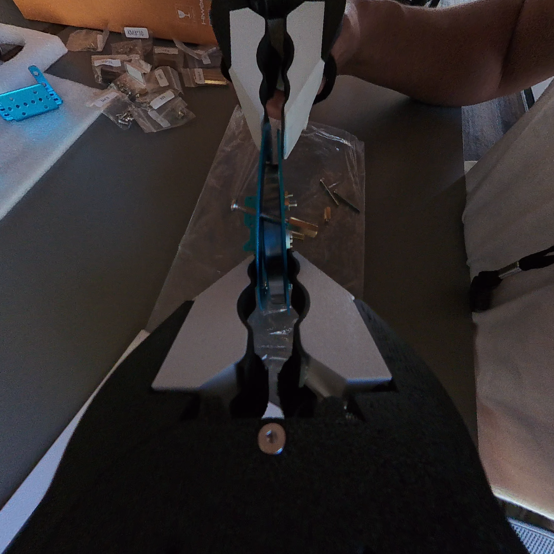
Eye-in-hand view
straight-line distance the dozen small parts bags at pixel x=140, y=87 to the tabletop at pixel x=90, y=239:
20.8 cm.
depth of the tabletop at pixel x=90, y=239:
20.7 cm.
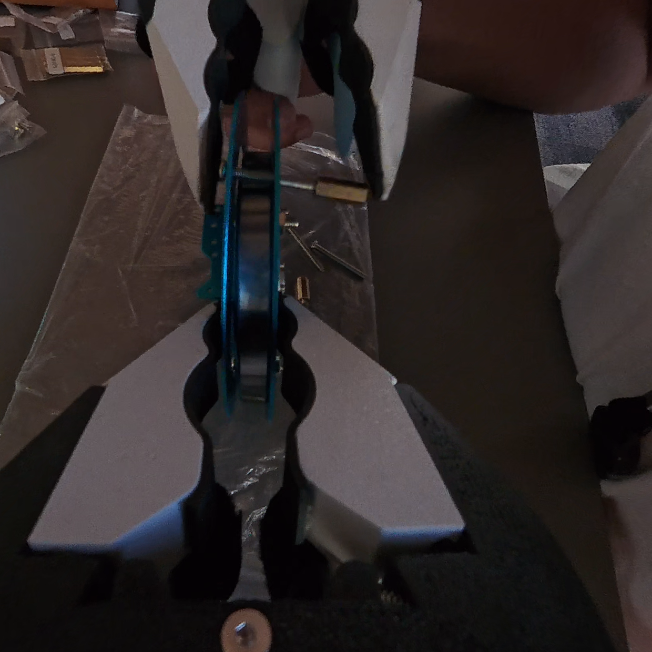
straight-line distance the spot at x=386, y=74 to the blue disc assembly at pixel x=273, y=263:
6.5 cm.
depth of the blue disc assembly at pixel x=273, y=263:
11.8 cm.
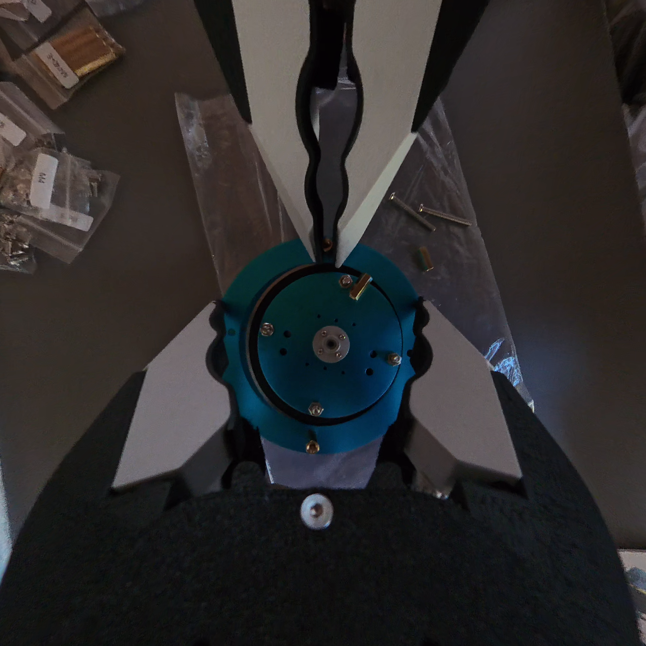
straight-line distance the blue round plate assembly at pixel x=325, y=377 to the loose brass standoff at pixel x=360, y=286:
5.3 cm.
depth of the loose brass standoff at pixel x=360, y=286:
14.6 cm.
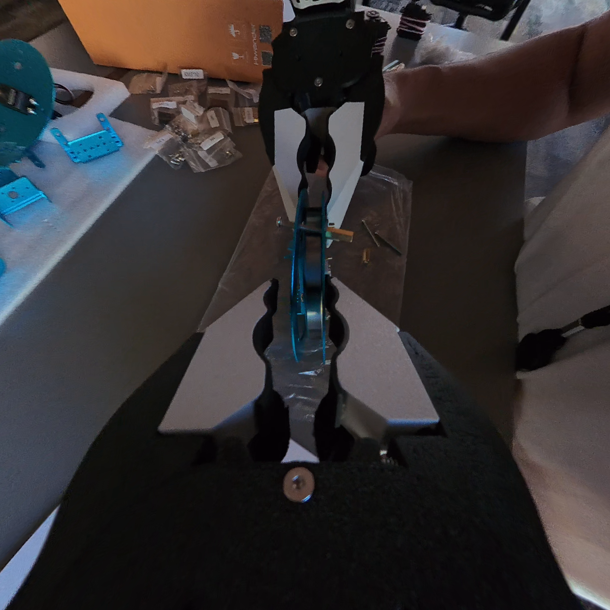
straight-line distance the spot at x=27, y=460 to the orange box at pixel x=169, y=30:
49.5 cm.
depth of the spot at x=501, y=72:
28.1 cm.
